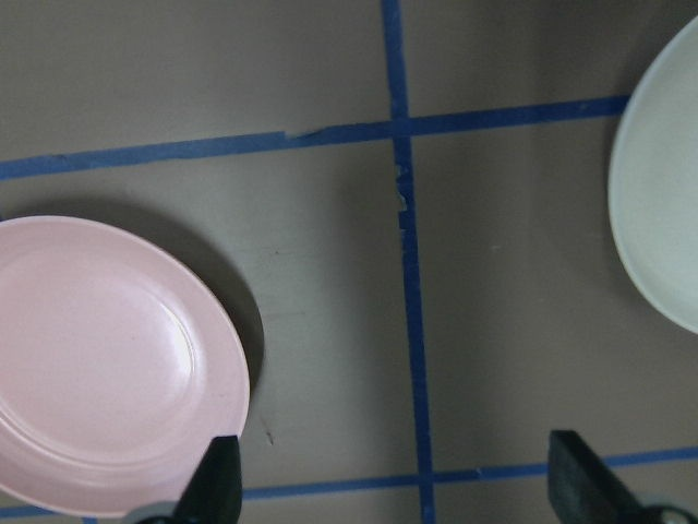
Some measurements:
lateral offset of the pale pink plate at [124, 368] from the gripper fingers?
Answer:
6 in left
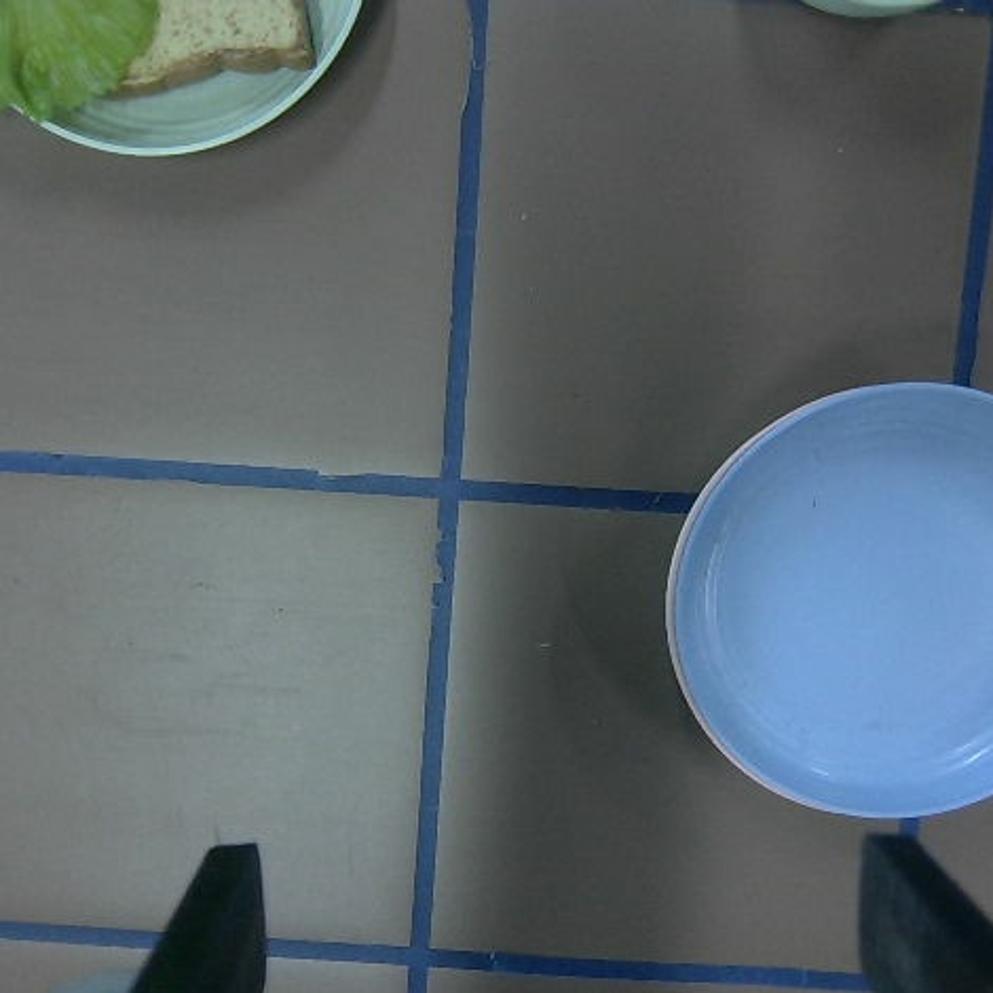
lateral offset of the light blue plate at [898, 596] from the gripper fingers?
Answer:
7 in right
